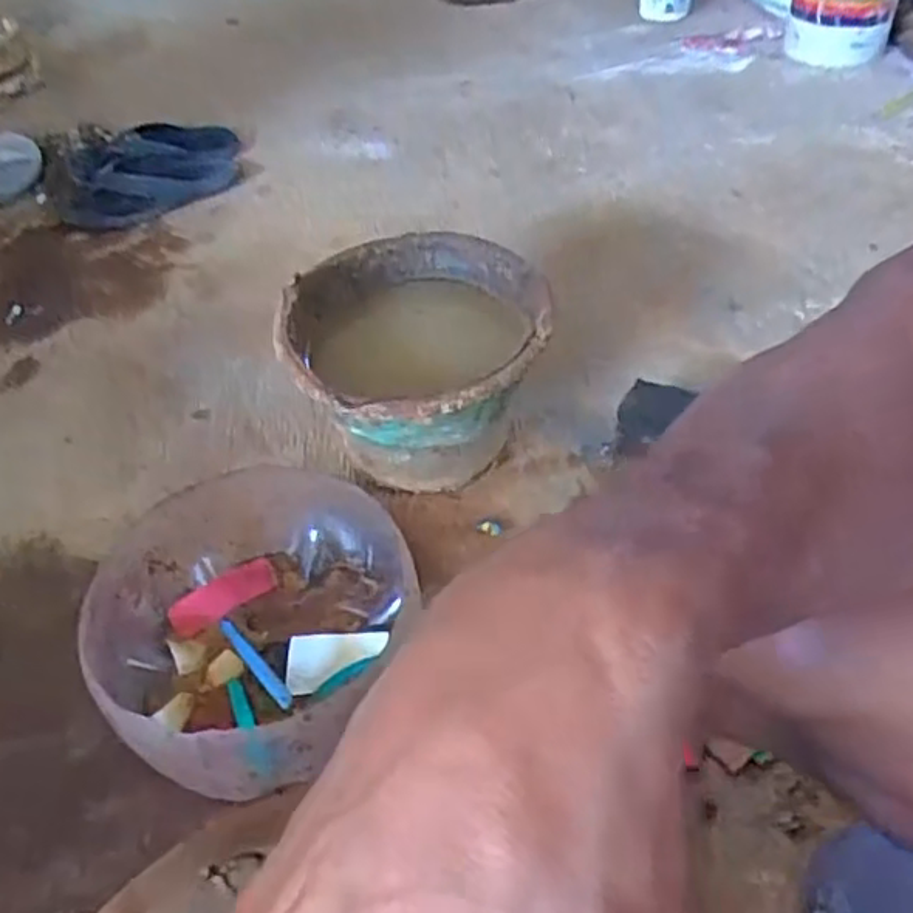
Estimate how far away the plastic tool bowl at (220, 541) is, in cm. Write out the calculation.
Edge pixels: (333, 476), (152, 769)
Actual size ≈ 27.4 cm
Size in the image = √((333 - 152)² + (769 - 476)²) = 344 px
Focal length ≈ 860 px
Depth = focal length × actual size / size in the image = 860 × 27.4 / 344 = 68.5 cm
